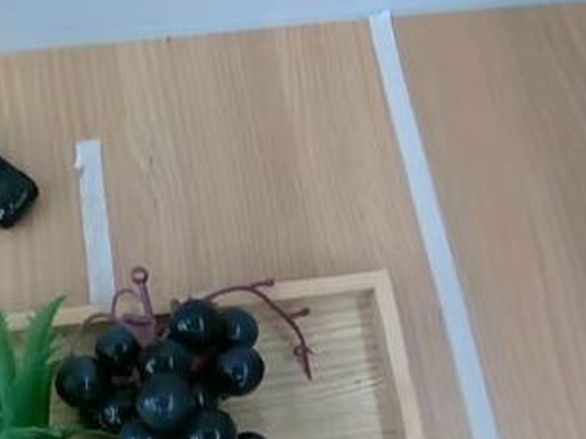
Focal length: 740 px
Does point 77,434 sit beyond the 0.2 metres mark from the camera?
Yes
